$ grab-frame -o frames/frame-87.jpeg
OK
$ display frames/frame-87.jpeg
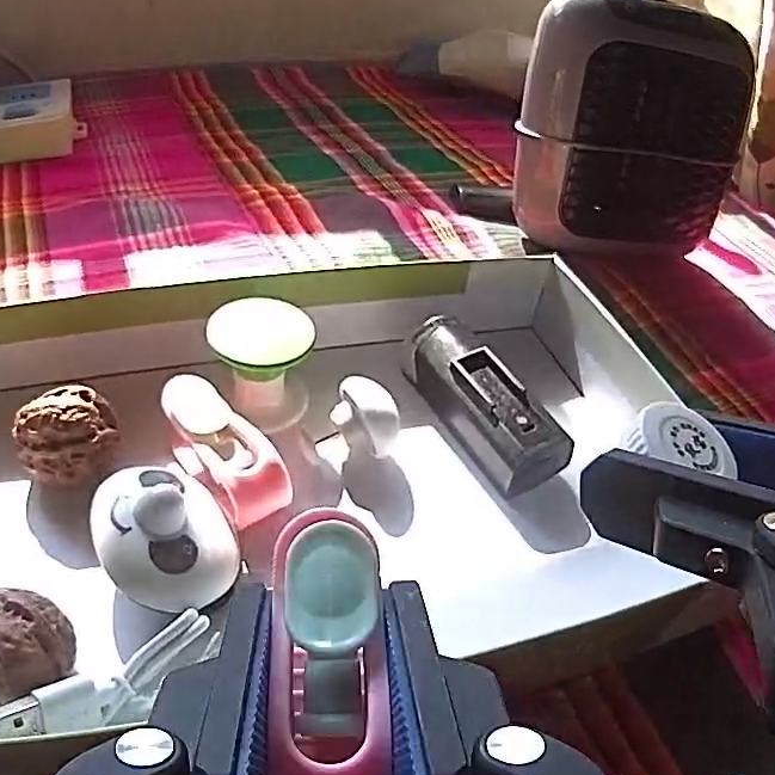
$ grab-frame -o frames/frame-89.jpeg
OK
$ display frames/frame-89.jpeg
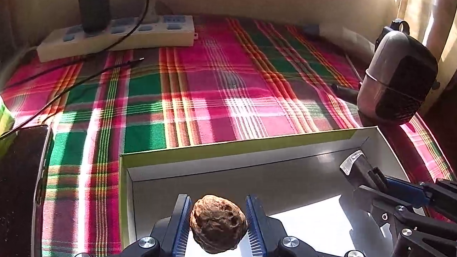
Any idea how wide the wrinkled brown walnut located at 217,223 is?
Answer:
approximately 3.0 centimetres
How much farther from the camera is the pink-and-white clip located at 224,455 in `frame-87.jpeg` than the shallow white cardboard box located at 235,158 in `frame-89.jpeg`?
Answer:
4.3 centimetres
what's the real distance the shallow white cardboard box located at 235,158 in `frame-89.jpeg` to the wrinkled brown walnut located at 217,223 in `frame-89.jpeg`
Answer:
approximately 7.1 centimetres
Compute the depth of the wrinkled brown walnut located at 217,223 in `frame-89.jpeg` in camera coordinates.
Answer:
approximately 10.1 centimetres
